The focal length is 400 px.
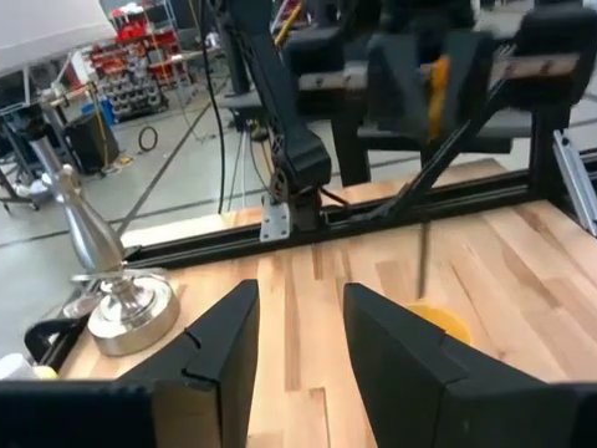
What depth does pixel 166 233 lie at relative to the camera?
79.9cm

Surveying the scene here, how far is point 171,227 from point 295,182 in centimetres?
34.6

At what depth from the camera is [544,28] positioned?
24.2 centimetres

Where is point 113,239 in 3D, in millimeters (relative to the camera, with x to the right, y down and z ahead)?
(-244, 21, 511)

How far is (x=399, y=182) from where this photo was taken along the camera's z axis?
0.759m

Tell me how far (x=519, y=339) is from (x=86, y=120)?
450.4 centimetres

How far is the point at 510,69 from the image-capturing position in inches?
10.30

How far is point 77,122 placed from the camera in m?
3.988

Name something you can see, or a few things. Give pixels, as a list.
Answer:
- cup (449, 321)

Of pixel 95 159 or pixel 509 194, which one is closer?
pixel 509 194

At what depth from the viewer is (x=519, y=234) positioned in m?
0.579

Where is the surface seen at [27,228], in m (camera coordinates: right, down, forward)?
(-2.302, 0.037, 3.221)

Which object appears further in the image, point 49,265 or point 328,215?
point 49,265

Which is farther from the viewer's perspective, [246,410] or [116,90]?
[116,90]

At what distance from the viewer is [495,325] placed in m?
0.453

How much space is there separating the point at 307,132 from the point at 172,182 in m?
3.080

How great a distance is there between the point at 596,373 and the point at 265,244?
442 mm

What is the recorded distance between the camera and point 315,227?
66.4 centimetres
